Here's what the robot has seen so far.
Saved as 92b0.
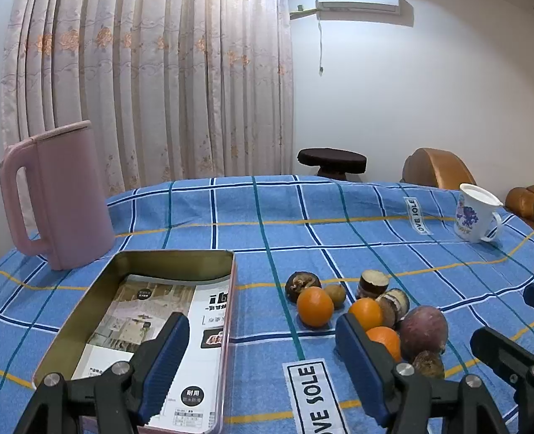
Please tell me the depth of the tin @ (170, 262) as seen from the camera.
27.9 cm
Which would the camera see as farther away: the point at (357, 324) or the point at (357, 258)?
the point at (357, 258)
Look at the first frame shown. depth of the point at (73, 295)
25.0 cm
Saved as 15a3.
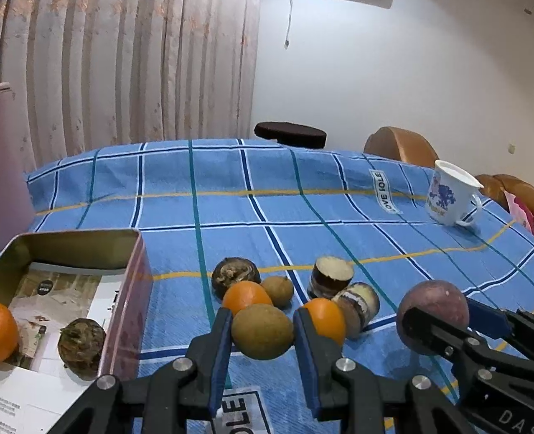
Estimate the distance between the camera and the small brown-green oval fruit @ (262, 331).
9.8 cm
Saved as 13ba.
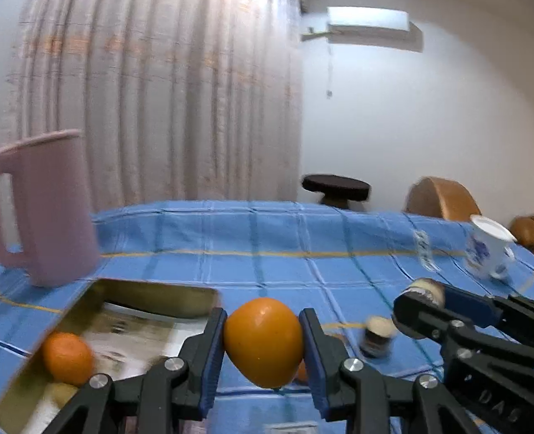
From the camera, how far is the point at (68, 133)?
25.3 cm
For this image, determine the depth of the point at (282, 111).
218.9 cm
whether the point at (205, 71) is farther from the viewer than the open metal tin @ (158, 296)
yes
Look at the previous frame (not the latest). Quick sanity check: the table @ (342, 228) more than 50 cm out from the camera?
no
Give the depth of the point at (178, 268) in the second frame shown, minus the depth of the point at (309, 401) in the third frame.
5.9 cm
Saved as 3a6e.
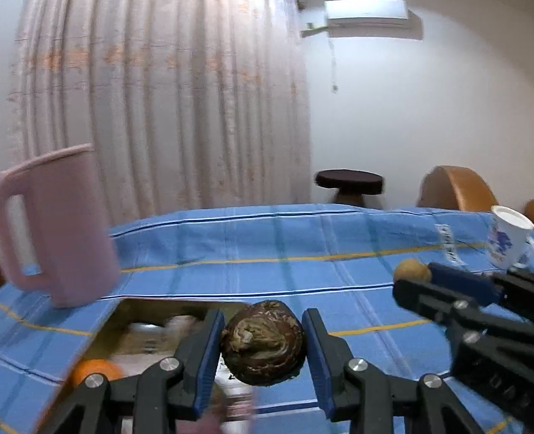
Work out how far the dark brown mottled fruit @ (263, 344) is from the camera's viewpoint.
9.1 cm
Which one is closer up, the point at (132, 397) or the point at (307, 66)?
the point at (132, 397)
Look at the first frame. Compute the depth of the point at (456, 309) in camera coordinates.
23.1 cm
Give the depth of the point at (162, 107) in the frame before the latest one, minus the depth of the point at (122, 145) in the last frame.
21.3 cm
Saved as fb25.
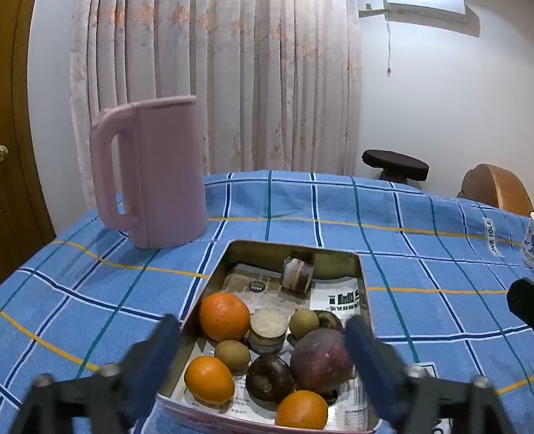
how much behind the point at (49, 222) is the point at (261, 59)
52.9 cm
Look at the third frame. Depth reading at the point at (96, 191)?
88.9 cm
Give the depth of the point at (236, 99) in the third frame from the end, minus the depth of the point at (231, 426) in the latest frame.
148.2 cm
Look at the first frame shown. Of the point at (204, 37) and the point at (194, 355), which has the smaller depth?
the point at (194, 355)
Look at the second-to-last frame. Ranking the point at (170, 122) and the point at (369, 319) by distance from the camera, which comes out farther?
the point at (170, 122)
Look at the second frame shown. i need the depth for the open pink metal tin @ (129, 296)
13.6 cm
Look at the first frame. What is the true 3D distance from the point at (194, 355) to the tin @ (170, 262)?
12.0 cm
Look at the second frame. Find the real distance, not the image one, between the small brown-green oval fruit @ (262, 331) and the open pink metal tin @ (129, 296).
9.1 cm
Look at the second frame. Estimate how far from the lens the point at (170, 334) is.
15.5 cm
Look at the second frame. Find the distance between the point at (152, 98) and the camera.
115.9 cm
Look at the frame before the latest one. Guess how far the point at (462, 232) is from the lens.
39.3 cm
